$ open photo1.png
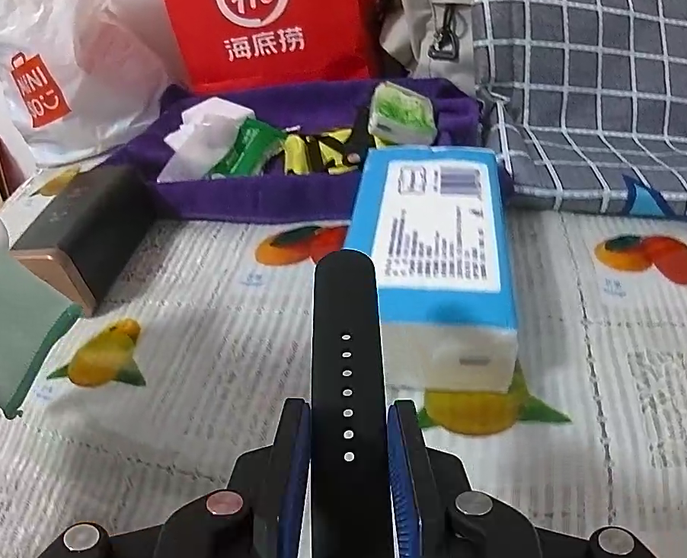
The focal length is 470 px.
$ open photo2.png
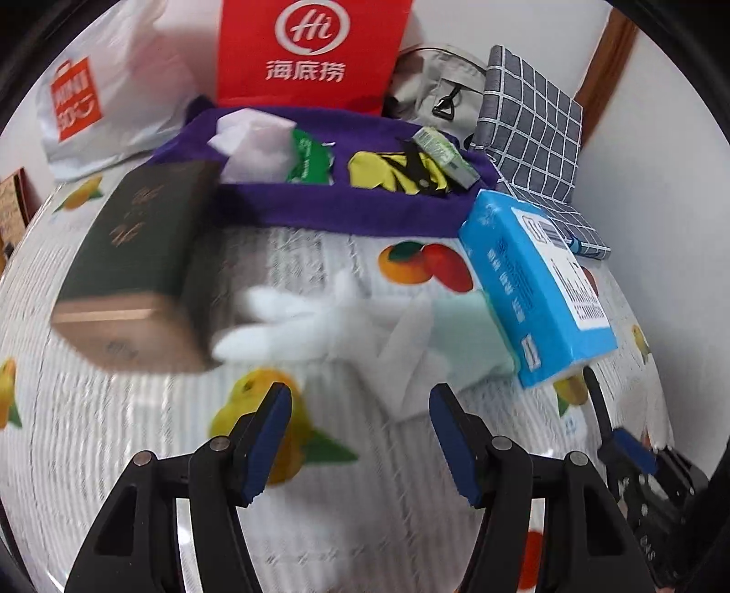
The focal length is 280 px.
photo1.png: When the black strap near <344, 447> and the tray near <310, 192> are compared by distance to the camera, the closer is the black strap.
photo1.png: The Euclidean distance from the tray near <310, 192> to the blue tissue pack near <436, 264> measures 15.6 centimeters.
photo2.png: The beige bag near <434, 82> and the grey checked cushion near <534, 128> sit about 16.5 centimeters from each other.
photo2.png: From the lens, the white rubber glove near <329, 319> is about 15.0 centimeters away.
